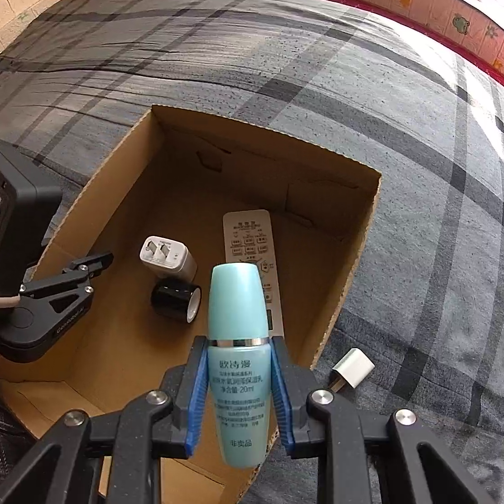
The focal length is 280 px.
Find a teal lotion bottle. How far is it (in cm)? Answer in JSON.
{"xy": [238, 351], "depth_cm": 10.2}
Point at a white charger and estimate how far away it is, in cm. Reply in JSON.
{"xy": [167, 257], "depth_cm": 23.8}
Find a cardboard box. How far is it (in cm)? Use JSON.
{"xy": [185, 167], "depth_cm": 29.7}
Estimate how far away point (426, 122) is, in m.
0.340
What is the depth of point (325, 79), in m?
0.373
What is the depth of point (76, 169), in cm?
34.6
